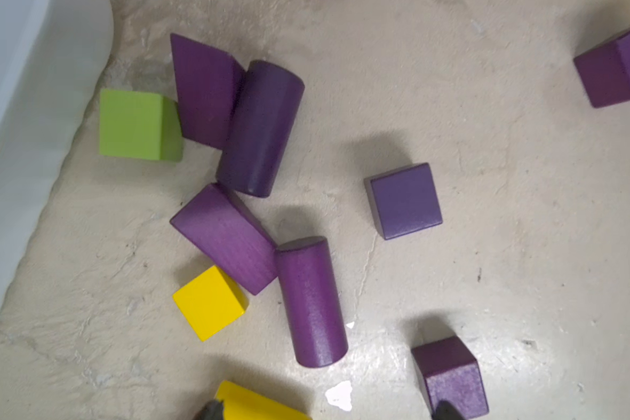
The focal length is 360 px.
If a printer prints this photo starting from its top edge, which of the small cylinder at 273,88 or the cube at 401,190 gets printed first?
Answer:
the small cylinder
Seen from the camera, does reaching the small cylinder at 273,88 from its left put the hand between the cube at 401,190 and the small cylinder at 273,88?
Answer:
no
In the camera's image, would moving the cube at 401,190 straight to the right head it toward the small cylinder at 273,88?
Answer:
no
